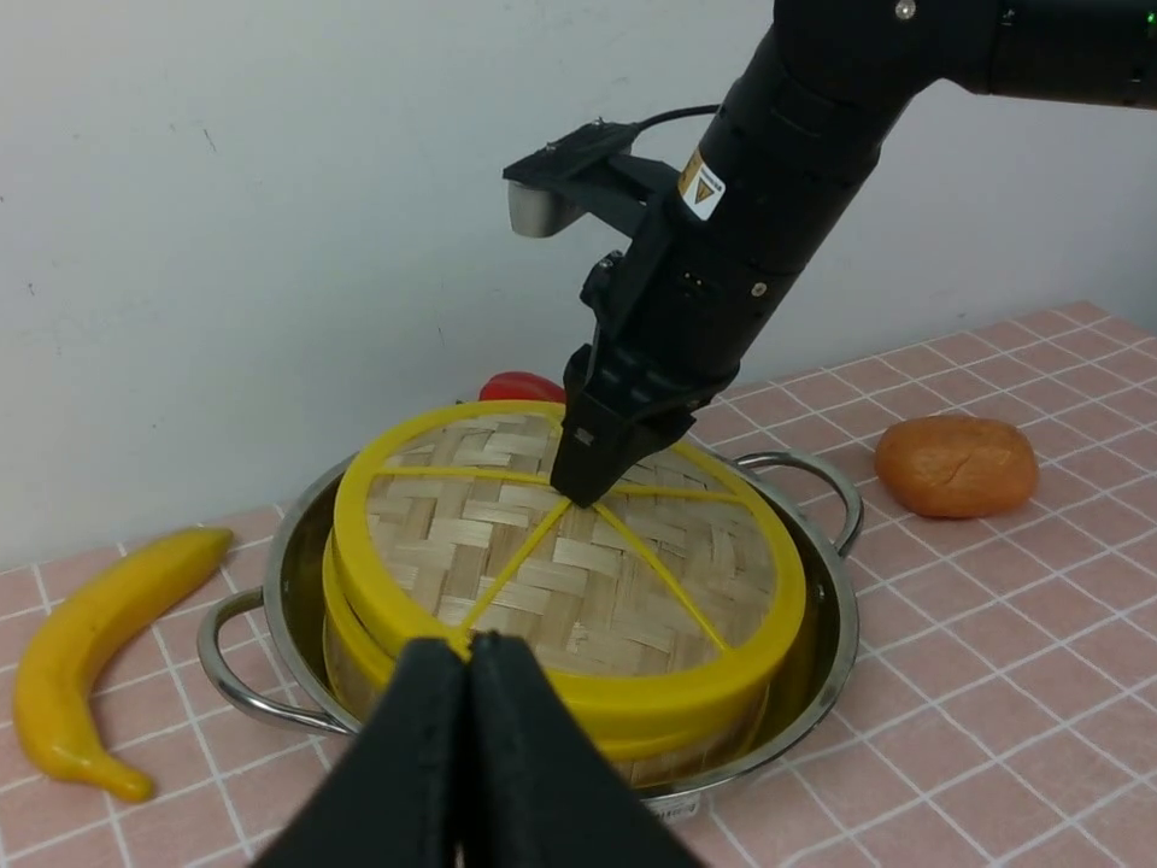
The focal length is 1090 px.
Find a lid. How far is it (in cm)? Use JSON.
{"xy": [649, 592], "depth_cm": 46.8}
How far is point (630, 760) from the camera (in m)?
0.422
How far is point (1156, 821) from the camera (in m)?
0.489
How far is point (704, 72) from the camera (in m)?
0.640
